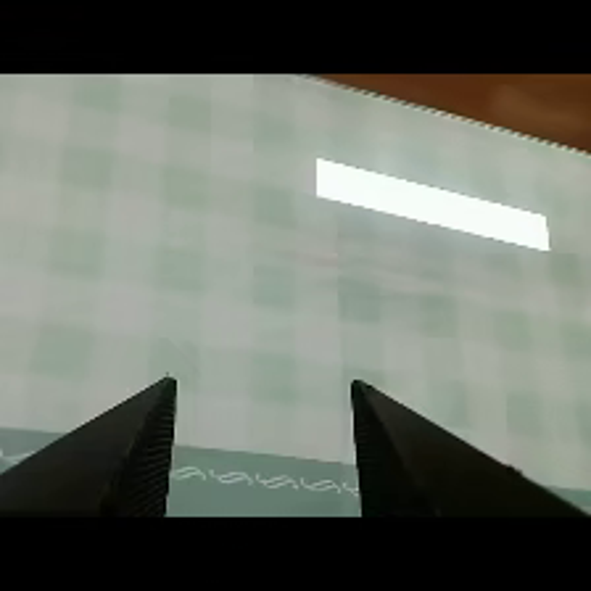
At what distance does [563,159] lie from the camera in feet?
2.242

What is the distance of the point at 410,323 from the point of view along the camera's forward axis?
544mm

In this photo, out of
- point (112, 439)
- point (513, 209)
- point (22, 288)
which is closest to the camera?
point (112, 439)

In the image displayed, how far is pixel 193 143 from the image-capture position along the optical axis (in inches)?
20.97

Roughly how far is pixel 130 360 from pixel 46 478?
0.382 m

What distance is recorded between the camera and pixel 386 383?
1.696ft

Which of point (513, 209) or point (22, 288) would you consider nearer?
point (22, 288)

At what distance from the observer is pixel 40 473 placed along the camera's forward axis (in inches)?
3.03

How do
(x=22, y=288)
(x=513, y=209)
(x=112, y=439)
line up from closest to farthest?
(x=112, y=439) < (x=22, y=288) < (x=513, y=209)

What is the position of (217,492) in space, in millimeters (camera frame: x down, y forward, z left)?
(129, 439, 40)

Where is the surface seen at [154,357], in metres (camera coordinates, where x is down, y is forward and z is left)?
(0.037, 0.457, 0.087)

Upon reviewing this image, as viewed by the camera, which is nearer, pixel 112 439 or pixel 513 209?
pixel 112 439

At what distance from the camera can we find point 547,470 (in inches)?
21.36

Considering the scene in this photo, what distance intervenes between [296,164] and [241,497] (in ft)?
0.943

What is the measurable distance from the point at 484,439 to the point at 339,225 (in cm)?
21.9

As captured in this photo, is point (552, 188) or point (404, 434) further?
point (552, 188)

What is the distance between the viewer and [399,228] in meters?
0.575

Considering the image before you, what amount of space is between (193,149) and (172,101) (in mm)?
49

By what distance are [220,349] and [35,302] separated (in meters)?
0.135

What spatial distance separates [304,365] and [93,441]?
0.414 metres

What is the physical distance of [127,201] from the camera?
49.3 cm

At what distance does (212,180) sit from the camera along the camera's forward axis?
52.6cm

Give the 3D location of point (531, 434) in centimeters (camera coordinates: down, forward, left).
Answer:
(11.1, 54.9, -22.2)
